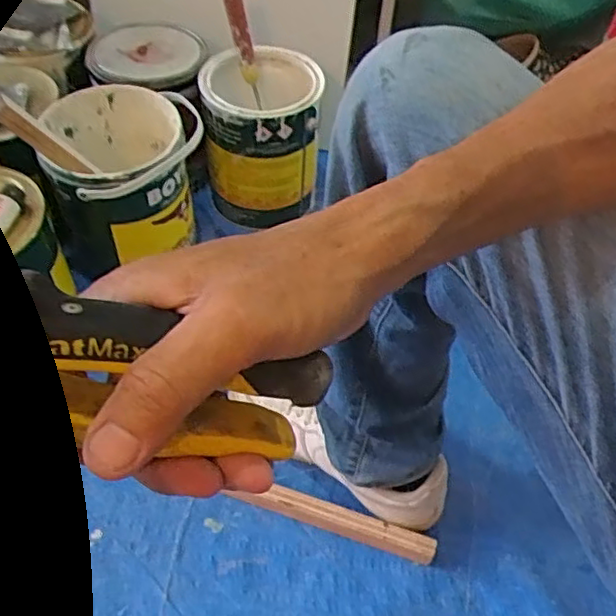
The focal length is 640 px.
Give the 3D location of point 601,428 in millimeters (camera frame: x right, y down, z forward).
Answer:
(167, 69, 364)

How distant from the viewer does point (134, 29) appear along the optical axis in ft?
3.126

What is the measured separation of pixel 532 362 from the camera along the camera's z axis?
37.0 centimetres

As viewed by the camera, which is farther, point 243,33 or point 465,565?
point 243,33

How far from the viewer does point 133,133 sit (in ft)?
2.964

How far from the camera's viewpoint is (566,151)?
27.3 centimetres

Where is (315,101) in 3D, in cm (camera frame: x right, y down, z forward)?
(1.0, -27.3, 84.7)

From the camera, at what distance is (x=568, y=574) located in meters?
0.681

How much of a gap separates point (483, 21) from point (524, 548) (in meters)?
0.826

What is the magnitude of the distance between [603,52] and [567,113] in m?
0.053

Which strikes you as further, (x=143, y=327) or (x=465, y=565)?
(x=465, y=565)

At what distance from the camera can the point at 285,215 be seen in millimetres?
971

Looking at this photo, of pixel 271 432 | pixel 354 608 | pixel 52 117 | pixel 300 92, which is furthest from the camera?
pixel 300 92

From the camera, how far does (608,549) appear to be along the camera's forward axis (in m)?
0.389

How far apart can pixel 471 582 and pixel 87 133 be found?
0.737m

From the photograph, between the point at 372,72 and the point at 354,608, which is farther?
the point at 354,608

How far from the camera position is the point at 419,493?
630 mm

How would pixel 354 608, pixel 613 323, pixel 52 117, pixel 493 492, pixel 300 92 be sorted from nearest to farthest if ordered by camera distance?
pixel 613 323
pixel 354 608
pixel 493 492
pixel 52 117
pixel 300 92

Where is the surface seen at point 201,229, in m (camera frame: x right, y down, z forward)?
(-0.161, -0.119, 0.969)

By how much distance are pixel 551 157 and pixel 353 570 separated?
21.05 inches

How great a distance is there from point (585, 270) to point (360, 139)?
0.487 ft

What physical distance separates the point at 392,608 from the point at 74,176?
58.9cm

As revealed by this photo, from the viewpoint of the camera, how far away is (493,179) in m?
0.253
